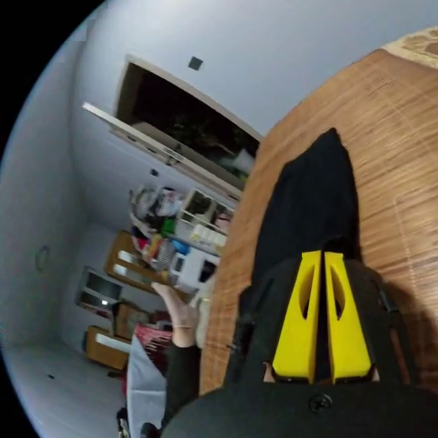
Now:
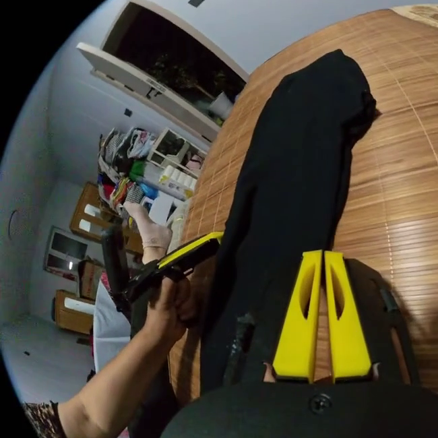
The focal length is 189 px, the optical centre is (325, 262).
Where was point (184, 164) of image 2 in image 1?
[213, 222]
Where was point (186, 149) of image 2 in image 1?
[214, 207]
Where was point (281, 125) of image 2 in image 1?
[273, 259]
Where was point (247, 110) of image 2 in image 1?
[252, 205]
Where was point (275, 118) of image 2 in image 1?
[270, 244]
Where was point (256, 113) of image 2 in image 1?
[258, 214]
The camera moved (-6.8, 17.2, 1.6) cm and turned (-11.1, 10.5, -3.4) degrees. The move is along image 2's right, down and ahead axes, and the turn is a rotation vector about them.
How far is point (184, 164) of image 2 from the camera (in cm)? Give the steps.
Same point in image 1: (213, 222)
Lens distortion: too large to triangulate
Estimated depth ≈ 163.2 cm
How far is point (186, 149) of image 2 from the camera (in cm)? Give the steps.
Same point in image 1: (214, 207)
Lens distortion: too large to triangulate
Estimated depth ≈ 159.1 cm
